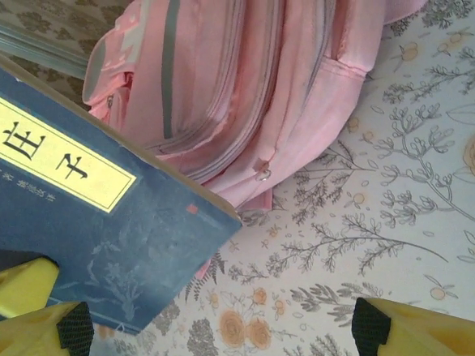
(1) If the camera stays put, does the book located at (118, 243) need to go right or left to end up horizontally centred?
a) right
b) left
Solution: a) right
(2) which way do i move the gripper sideways to get away from the yellow label located at (46, 146)?
a) right
b) left
Solution: a) right
(3) moving the gripper 70 millimetres forward: do the fingertips end up short of the yellow label located at (46, 146)?
a) No
b) Yes
Solution: b) Yes
(4) To bring the book located at (118, 243) over to the yellow label located at (46, 146), does the robot need to move it down or up in the image?
a) up
b) down
Solution: a) up
